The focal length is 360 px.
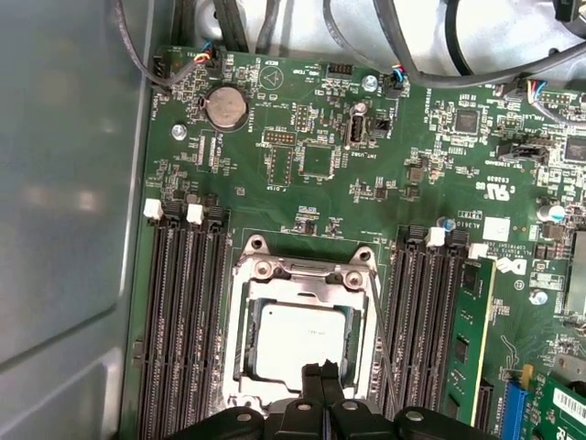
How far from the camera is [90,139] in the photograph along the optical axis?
0.142 m

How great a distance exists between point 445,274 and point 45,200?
176 millimetres

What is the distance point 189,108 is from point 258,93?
1.44 inches

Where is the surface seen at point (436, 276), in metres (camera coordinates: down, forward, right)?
(0.026, 0.183, 0.073)

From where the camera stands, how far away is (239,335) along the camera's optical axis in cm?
18.9

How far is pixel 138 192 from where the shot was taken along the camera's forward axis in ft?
0.609

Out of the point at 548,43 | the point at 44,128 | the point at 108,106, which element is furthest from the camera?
the point at 548,43

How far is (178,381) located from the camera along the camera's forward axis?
0.190m

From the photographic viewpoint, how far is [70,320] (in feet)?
0.468

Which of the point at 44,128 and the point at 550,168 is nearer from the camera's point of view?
the point at 44,128

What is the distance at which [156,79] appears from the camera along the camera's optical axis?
0.166 m

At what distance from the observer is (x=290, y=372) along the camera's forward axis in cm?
18.2

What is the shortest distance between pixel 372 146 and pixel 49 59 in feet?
0.456

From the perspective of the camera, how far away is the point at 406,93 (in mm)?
185

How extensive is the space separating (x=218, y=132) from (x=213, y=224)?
0.049 metres

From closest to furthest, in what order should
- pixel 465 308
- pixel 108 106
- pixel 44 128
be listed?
pixel 44 128
pixel 108 106
pixel 465 308

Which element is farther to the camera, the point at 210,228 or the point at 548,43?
the point at 548,43

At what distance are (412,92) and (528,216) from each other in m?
0.088

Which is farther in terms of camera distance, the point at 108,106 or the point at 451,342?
the point at 451,342

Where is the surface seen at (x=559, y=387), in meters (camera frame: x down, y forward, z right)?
(0.071, 0.158, 0.118)

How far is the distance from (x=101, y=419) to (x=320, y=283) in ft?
0.434

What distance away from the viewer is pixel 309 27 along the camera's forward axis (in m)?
0.199

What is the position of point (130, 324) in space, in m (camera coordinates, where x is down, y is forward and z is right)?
(0.052, 0.189, -0.084)
